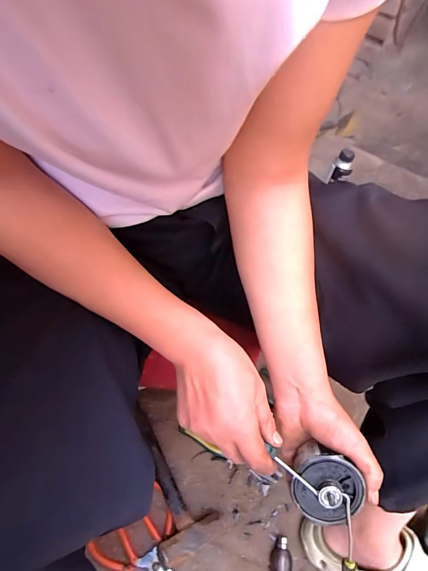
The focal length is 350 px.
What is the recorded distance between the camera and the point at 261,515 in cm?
54.0

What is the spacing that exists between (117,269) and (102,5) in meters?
0.18

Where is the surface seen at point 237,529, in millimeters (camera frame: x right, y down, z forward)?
(37, 393, 526)

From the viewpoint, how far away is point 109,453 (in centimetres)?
25.3

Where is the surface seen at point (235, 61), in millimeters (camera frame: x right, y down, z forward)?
(10, -100, 173)

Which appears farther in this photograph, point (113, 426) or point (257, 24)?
point (113, 426)

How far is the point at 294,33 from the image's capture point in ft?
0.56

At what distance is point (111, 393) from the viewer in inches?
10.79

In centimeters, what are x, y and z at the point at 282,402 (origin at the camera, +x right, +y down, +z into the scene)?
(6.9, 11.8, 33.9)

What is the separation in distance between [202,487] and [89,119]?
561mm

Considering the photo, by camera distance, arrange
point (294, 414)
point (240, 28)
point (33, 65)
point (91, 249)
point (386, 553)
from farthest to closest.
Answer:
point (386, 553)
point (294, 414)
point (91, 249)
point (33, 65)
point (240, 28)

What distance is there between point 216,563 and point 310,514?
0.29 metres

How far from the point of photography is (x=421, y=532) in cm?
46.3

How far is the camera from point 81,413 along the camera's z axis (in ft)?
0.82

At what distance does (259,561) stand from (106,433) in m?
0.43

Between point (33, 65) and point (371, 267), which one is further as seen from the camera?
point (371, 267)

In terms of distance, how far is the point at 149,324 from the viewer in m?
0.31

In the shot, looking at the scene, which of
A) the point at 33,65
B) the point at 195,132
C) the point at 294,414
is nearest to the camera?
the point at 33,65

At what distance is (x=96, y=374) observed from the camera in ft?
0.89

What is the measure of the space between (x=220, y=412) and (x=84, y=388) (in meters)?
0.11

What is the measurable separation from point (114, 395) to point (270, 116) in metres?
0.24

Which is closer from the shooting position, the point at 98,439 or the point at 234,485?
the point at 98,439

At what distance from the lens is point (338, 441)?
31.1 centimetres
